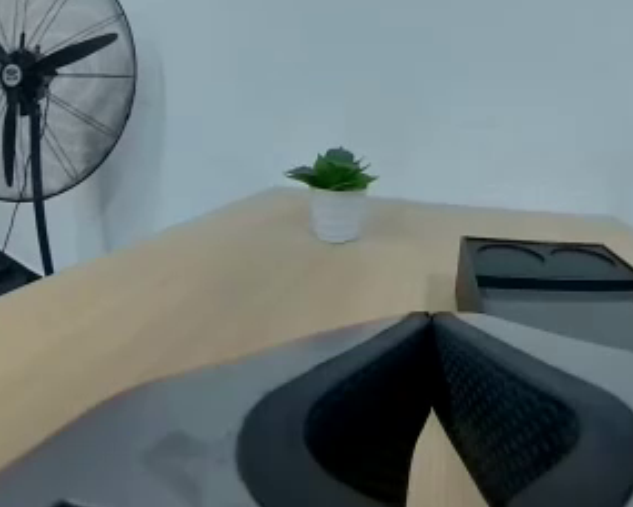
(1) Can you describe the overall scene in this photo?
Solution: A light wood table stands against a pale wall, with a green plant in a white pot and a dark box-like object on it. A black fan on a stand is at the left, partly out of view. Dark gripper fingers, with their tips together, fill the lower part of the view.
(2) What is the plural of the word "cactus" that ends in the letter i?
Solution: Cacti
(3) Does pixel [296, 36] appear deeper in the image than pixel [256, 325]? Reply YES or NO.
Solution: YES
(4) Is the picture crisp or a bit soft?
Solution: A bit soft.
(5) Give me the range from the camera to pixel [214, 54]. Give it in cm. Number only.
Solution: 91.8
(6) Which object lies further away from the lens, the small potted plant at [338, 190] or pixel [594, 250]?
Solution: small potted plant at [338, 190]
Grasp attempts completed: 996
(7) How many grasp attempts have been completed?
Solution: 996 grasp attempts
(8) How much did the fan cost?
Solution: The photo can't tell me that.
